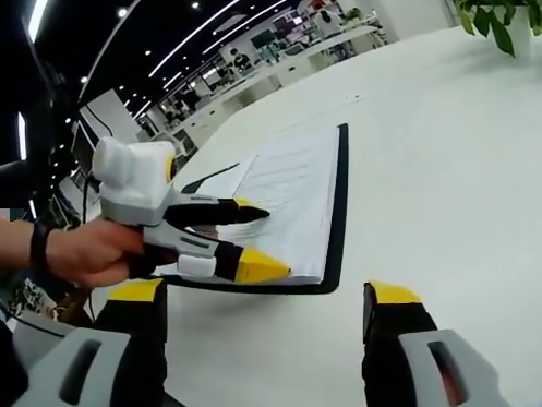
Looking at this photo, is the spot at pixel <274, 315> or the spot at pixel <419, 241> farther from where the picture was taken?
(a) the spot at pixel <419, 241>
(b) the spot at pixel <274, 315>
(b)
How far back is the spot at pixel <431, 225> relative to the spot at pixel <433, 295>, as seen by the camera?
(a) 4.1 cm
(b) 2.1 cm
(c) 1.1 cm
(a)
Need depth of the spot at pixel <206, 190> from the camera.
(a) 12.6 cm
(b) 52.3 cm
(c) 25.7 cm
(b)
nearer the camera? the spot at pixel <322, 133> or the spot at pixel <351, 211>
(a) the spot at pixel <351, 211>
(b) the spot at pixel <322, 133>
(a)
